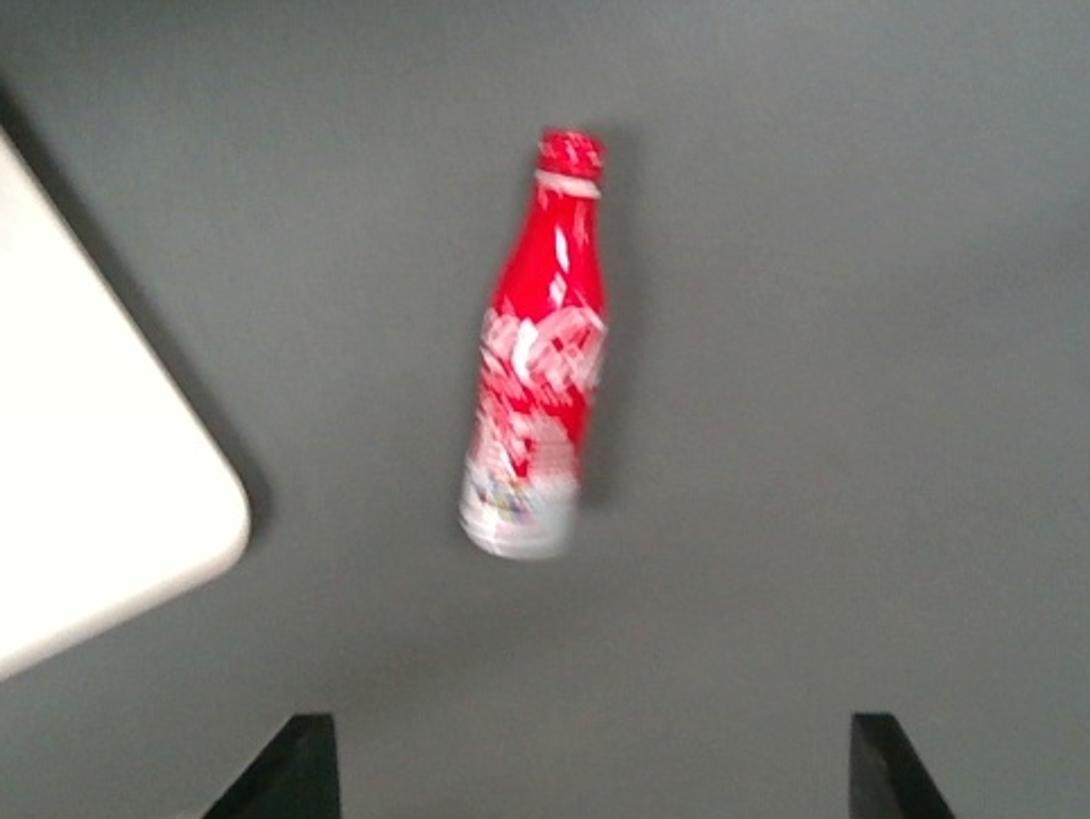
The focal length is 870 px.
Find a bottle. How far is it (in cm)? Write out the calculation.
Position in the image: (546, 311)
Opposite edges: (511, 558), (572, 132)
Size in the image = √((572 − 511)² + (558 − 132)²) = 430 px
True size ≈ 18.8 cm
Depth = focal length × true size ÷ size in the image = 870 × 18.8 ÷ 430 = 38.0 cm
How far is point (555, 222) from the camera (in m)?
0.37
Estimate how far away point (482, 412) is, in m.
0.39
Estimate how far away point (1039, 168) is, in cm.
41.3
